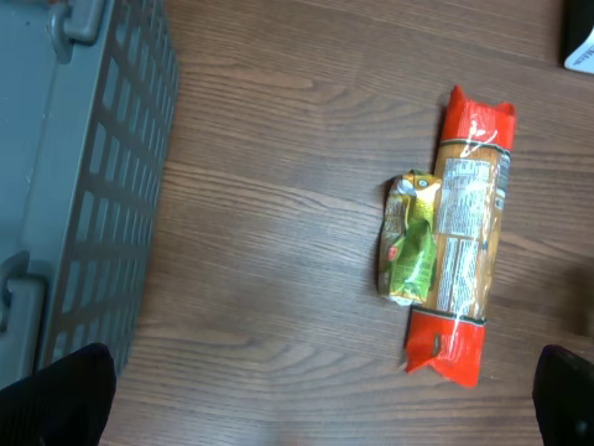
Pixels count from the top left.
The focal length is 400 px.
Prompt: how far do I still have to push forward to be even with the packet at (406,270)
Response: About 25.5 centimeters

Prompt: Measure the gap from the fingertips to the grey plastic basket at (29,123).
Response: About 45.0 centimeters

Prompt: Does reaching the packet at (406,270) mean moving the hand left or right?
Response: Right

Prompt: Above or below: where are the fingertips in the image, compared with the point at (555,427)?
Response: Above

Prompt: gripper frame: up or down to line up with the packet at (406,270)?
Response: Down

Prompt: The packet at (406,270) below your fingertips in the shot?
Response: No

